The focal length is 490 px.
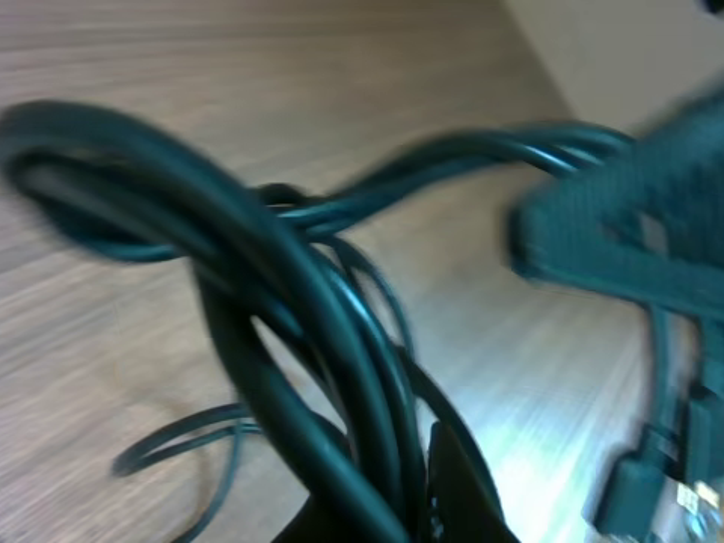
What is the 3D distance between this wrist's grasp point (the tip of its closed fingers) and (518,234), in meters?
0.05

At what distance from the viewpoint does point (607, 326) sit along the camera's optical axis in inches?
22.96

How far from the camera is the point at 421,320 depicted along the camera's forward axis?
0.43 metres

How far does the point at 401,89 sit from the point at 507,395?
33.5 cm

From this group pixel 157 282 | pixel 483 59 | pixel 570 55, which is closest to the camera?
pixel 157 282

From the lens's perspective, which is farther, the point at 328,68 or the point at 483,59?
the point at 483,59

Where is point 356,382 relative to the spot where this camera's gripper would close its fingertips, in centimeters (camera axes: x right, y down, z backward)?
(-0.8, -1.9, 2.8)

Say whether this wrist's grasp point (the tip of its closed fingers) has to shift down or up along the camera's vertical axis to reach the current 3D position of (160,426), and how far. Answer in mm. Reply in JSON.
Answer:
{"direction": "down", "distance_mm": 58}

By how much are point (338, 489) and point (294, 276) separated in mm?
28

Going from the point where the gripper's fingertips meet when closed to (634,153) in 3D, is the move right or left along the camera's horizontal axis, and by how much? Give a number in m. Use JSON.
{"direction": "right", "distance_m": 0.046}

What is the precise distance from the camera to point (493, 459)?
1.387 ft

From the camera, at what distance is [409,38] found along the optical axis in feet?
1.84

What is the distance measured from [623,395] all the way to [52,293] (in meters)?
0.57

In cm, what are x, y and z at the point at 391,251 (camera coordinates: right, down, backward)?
(2.7, -1.8, -44.0)

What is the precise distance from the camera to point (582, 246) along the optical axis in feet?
0.30

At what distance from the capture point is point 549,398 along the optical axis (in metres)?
0.49

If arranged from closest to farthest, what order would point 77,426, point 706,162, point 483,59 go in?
point 706,162 < point 77,426 < point 483,59

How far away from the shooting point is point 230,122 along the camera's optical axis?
398 mm

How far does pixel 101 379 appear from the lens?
0.967 ft

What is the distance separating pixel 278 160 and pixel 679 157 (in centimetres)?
35.3

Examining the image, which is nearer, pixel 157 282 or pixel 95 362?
pixel 95 362

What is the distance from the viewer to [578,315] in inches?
22.02

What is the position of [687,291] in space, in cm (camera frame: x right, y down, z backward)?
(6.4, 0.4, -9.0)

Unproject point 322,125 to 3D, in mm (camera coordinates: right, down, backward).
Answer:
(-35, -132, -448)

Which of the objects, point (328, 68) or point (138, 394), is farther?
point (328, 68)

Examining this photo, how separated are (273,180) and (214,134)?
0.180ft
